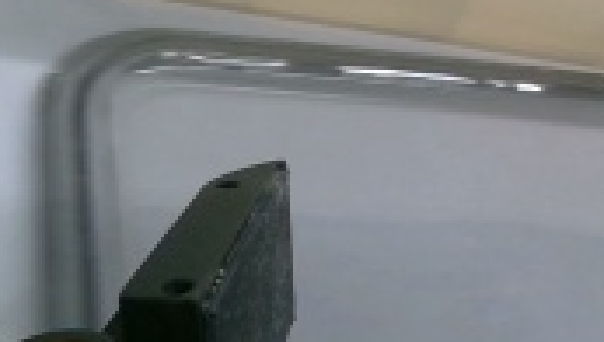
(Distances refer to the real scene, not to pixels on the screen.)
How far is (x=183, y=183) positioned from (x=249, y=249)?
75mm

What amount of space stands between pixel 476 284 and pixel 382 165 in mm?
37

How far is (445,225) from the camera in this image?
169 millimetres

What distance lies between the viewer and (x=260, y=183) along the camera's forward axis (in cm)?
9.7

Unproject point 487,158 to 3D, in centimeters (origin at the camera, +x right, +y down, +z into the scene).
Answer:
(4.7, -0.3, 18.9)

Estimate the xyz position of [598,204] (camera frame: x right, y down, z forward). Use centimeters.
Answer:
(7.7, 0.9, 18.9)

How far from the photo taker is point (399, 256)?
0.525 feet

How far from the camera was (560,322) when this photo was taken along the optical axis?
0.519 feet

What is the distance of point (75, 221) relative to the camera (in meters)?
0.146

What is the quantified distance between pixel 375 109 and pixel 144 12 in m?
0.060

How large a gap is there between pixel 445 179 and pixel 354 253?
1.41 inches

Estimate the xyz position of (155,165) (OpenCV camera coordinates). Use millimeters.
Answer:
(-29, -1, 160)

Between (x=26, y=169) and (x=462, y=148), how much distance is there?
0.099 meters

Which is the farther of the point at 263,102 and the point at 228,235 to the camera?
the point at 263,102

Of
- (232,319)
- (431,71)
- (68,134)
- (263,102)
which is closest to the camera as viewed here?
(232,319)

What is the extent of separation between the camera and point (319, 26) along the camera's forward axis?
0.208m

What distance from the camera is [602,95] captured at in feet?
0.738

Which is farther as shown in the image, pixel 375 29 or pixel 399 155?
pixel 375 29

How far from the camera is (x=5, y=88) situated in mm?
165

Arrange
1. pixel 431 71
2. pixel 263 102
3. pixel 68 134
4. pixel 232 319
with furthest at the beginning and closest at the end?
pixel 431 71, pixel 263 102, pixel 68 134, pixel 232 319

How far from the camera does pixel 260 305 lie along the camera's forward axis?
0.295 feet

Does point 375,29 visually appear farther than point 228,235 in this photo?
Yes

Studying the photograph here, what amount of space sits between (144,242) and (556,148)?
0.114m
